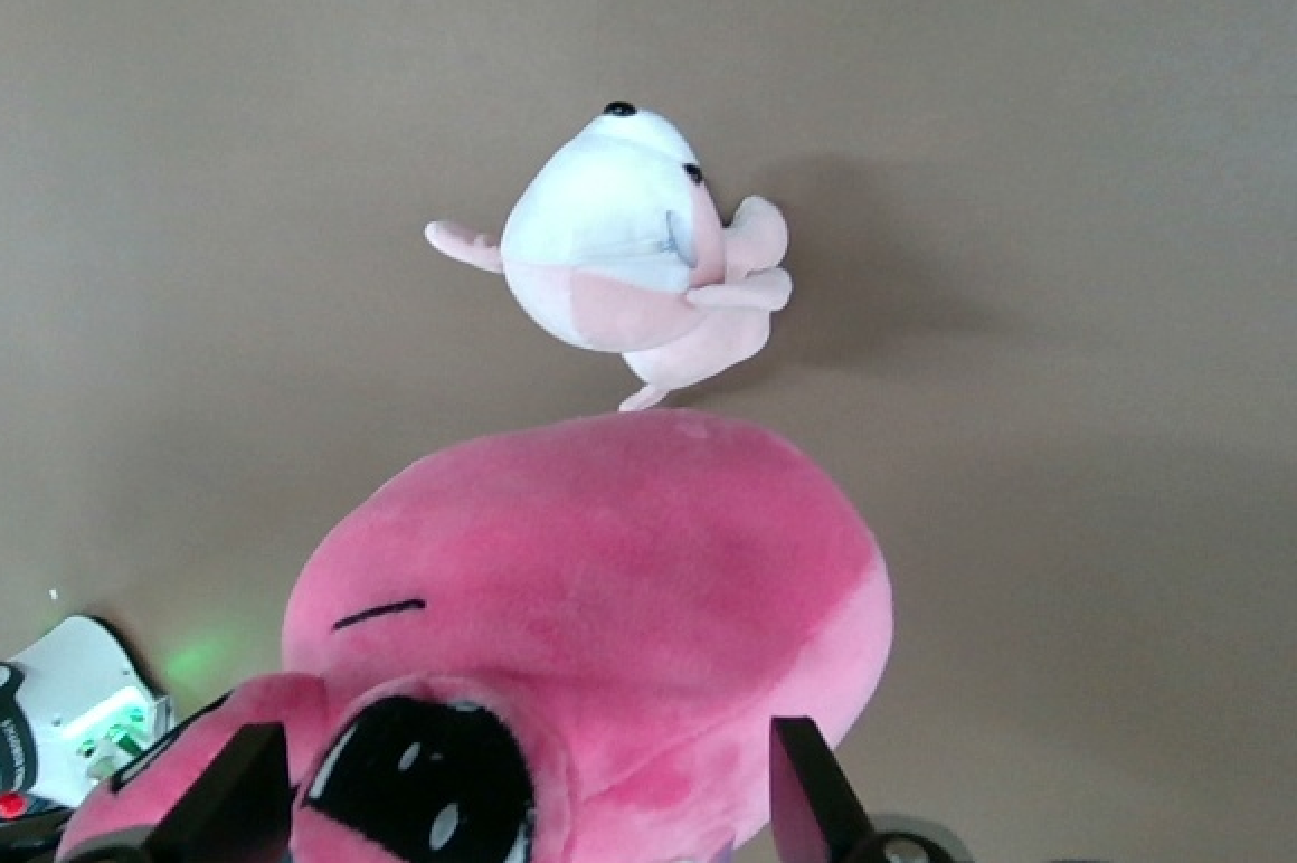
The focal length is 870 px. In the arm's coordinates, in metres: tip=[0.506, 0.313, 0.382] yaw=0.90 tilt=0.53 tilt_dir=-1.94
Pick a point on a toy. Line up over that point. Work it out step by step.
Toy: pixel (627, 598)
Where the gripper would land: (541, 726)
Error right in the picture ≈ 0.000 m
Error up in the picture ≈ 0.010 m
Picture right, in the arm's axes = (cos(yaw), sin(yaw)) = (cos(0.90), sin(0.90)) = (0.622, 0.783)
Picture up, in the arm's axes = (-sin(yaw), cos(yaw)) = (-0.783, 0.622)
Move = error right × picture right + error up × picture up = 0.000 × (0.622, 0.783) + 0.010 × (-0.783, 0.622) = (-0.008, 0.006) m
New position = tip + move = (0.506, 0.313) + (-0.008, 0.006) = (0.498, 0.319) m
Length of the move = √((-0.008)² + 0.006²) = 0.010 m
Lined up before moving (within 0.02 m)? 0.010 < 0.02, so yes
